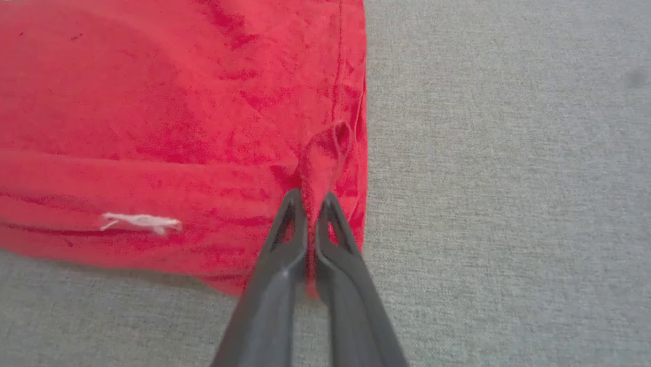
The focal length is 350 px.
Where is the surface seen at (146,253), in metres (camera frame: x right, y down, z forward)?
(-0.076, 0.030, 0.145)

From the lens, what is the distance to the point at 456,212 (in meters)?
0.164

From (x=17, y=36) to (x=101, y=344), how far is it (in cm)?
25.6

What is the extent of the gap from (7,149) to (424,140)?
23.3cm

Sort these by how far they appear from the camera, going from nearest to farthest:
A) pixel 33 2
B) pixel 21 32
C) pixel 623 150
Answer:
pixel 623 150 < pixel 21 32 < pixel 33 2

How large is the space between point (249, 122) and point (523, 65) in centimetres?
16.9

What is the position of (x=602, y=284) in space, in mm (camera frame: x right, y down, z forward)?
(111, 40, 147)

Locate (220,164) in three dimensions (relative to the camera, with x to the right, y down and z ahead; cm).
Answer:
(-4.9, -0.9, 16.1)

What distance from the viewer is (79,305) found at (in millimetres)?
148

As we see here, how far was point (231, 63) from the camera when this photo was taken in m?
0.212

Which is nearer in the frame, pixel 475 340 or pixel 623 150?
pixel 475 340

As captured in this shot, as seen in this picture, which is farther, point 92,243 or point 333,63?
point 333,63

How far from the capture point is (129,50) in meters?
0.222

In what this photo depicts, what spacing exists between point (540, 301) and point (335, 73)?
15.1 cm

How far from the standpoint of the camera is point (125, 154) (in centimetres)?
17.5

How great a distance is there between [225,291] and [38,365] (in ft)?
0.276

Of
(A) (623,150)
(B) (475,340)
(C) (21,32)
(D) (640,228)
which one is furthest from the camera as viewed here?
(C) (21,32)

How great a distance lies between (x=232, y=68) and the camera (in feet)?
0.685

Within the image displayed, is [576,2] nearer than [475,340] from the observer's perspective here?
No

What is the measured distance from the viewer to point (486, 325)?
0.140 m

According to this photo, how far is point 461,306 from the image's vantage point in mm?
144

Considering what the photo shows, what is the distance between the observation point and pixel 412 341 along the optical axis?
138 mm

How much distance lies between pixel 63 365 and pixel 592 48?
1.094 feet
